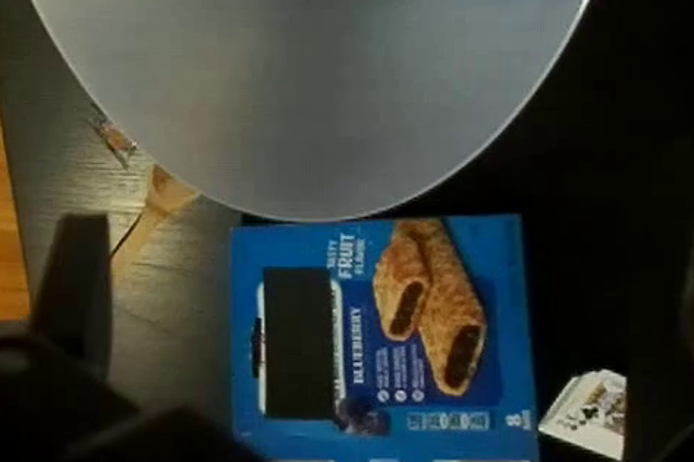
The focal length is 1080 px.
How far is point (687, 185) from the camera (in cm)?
70.9
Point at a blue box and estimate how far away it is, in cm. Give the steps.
Pixel: (373, 299)
Opposite edges: (231, 358), (529, 347)
Span in the image = √((529 - 231)² + (358 - 347)²) = 298 px
Real span ≈ 19.7 cm
Distance from the camera = focal length · real span / span in the image = 1080 · 19.7 / 298 = 71.4 cm
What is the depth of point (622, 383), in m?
0.77
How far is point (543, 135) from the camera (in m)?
0.71
